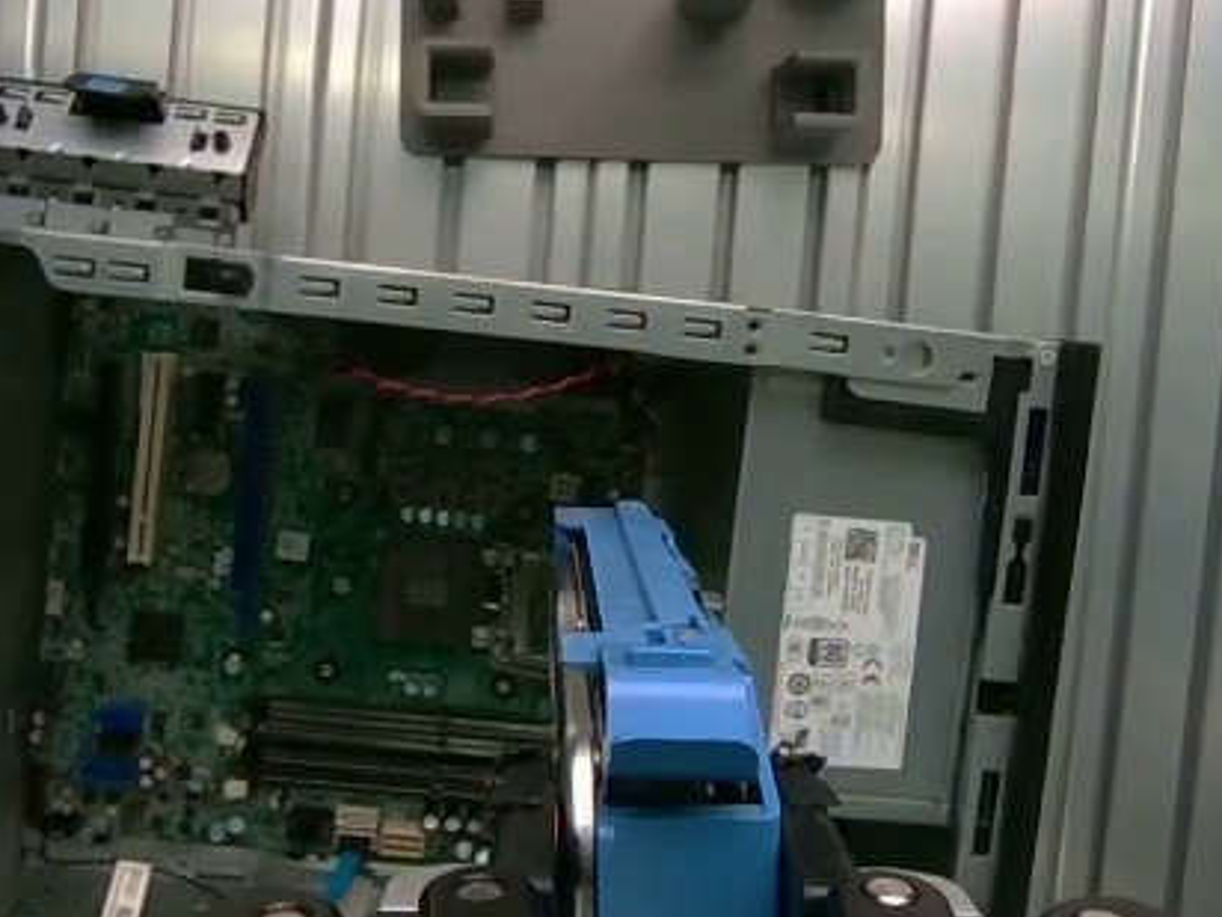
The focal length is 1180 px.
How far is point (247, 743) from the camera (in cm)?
48.6
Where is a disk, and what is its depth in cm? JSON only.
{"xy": [659, 743], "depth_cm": 13.1}
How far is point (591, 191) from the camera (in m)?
0.507
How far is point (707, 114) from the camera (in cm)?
50.1
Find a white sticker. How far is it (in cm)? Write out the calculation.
Position in the image: (849, 636)
Opposite edges: (835, 767), (860, 519)
Apparent span = √((860 - 835)² + (767 - 519)²) = 249 px
Real span ≈ 7.7 cm
Depth = focal length · real span / apparent span = 1180 · 7.7 / 249 = 36.5 cm
